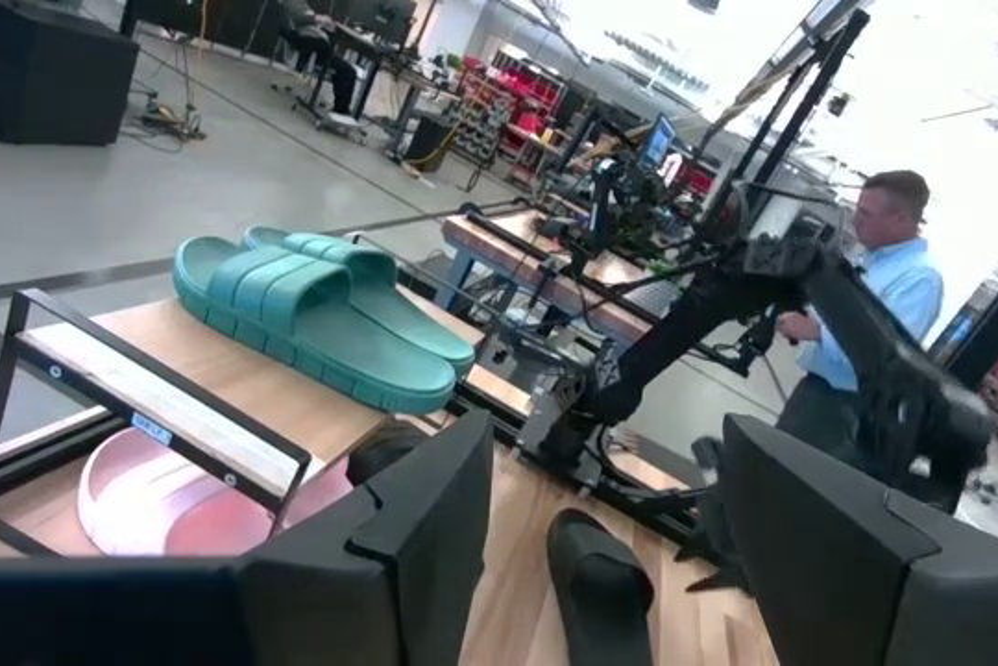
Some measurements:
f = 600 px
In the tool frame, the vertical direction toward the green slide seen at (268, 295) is down.
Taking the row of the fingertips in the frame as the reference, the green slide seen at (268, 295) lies above it.
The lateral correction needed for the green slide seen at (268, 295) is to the left.
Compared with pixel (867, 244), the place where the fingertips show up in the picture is lower.
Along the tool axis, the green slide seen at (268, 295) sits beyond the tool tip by 0.350 m.
